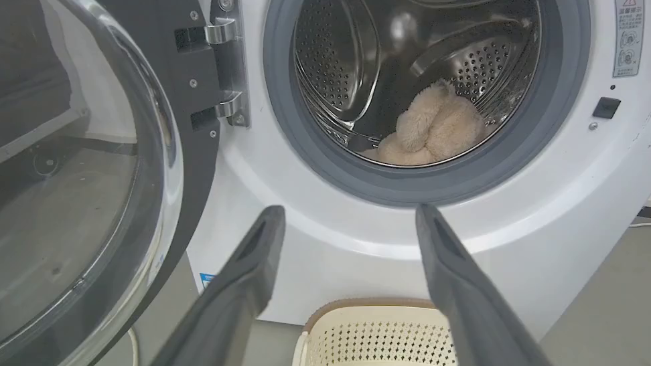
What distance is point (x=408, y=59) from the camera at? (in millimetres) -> 690 millimetres.
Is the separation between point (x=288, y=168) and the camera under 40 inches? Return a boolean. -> True
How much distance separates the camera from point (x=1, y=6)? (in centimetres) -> 18.9 centimetres.
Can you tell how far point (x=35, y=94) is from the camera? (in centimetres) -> 22.6 centimetres.
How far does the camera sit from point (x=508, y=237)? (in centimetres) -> 41.7 centimetres.
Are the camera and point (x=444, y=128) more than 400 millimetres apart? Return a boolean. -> True
